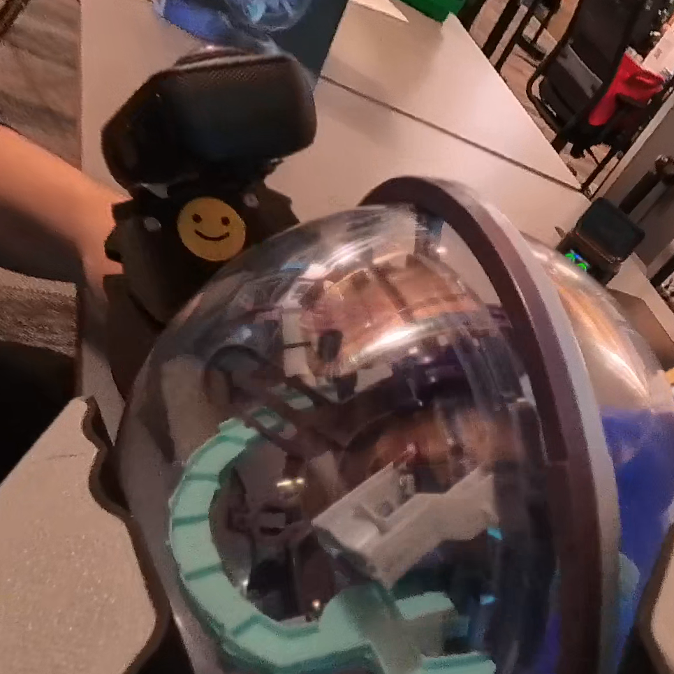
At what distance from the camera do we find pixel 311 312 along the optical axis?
0.132 m

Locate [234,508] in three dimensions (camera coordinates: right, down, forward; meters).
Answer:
(-0.021, 0.037, 0.119)

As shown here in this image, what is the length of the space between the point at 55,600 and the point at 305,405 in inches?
2.36

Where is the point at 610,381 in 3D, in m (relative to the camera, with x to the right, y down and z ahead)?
(0.060, 0.010, 0.117)

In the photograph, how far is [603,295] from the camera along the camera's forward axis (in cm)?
14.1

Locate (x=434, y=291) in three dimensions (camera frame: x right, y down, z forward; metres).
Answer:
(0.022, -0.009, 0.123)

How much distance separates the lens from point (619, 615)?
0.288 feet

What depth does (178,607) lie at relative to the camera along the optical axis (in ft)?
0.384

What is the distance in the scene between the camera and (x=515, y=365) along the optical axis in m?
0.106

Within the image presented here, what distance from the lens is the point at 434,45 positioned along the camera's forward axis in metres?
1.140

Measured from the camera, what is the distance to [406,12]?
120.5cm

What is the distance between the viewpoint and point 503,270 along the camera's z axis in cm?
11.3

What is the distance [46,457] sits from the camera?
0.106 m
